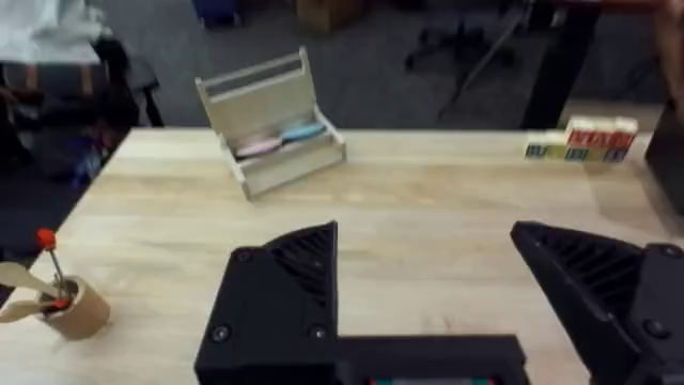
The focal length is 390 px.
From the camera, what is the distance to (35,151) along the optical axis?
1.324 m

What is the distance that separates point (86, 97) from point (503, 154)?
1.343 m

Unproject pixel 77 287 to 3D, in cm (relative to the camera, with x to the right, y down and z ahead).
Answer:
(-32.2, 11.1, 47.9)

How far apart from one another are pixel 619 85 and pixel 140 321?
9.061 ft

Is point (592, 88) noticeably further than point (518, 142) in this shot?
Yes

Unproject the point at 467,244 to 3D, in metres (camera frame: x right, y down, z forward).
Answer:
(0.179, 0.066, 0.540)

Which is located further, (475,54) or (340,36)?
(340,36)

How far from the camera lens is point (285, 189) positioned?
0.643 metres

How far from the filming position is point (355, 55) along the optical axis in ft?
9.357

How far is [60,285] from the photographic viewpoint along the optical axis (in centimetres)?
47.6

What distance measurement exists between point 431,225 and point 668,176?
0.322m

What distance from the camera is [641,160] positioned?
63.4 cm

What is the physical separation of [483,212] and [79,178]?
1278 millimetres

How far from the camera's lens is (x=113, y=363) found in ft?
1.504

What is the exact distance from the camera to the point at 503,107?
2.267 meters

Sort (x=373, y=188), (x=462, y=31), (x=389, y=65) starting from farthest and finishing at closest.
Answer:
(x=462, y=31) > (x=389, y=65) > (x=373, y=188)

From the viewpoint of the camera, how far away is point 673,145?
515 mm

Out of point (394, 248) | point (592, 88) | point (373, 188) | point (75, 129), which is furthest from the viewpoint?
point (592, 88)

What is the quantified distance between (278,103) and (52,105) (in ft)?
3.629

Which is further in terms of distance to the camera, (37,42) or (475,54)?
(475,54)

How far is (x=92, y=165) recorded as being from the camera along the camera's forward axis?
1263 millimetres

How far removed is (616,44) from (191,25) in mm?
3400

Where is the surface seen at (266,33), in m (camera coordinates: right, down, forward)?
(-0.612, -1.378, 3.297)
